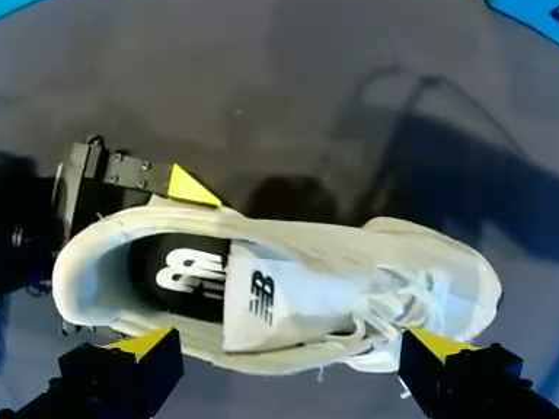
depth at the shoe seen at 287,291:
14 centimeters
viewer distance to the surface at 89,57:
22 centimeters
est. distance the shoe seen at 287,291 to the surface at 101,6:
32 centimeters
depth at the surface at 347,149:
23 centimeters
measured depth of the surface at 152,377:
8 centimeters
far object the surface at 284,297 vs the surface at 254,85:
The surface at 254,85
